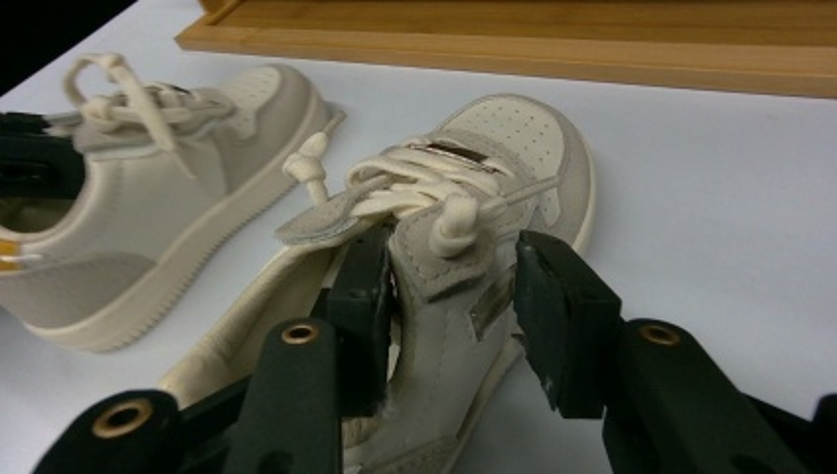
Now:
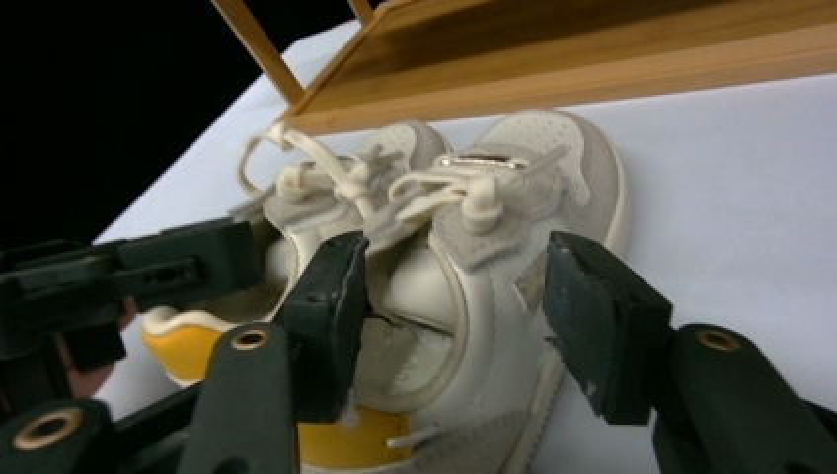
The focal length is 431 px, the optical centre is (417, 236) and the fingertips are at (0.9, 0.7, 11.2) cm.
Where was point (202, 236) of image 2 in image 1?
[56, 146]
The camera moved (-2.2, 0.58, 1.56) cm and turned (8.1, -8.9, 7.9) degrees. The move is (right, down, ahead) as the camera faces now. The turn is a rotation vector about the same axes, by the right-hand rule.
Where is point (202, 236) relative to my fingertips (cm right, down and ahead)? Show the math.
Same point in image 1: (56, 146)
Lens distortion: small
Without the rotation = (56, 146) rotated by (-8.1, 8.9, -7.9) degrees = (157, 254)
Shift in x = 157 - 202 = -45 px
Pixels from centre = 157 - 417 = -260 px
Depth = (focal length × move right - pixels from centre × move ahead) / shift = (431 × (-2.2) - (-260) × 1.56) / (-45) = (-948.2 - (-405.6)) / (-45) = -542.6 / (-45) = 12.1 cm
Right of the camera = (x - centre x) × depth / focal length = (202 - 417) × 12.1 / 431 = -6.0 cm
Down from the camera = (y - centre y) × depth / focal length = (236 - 236) × 12.1 / 431 = 0.0 cm
From the fingertips = (right, down, depth) - fingertips = (-6.0, 0.0, 12.1) - (0.9, 0.7, 11.2) = (-6.9, -0.7, 0.9) cm
Between the fingers? no
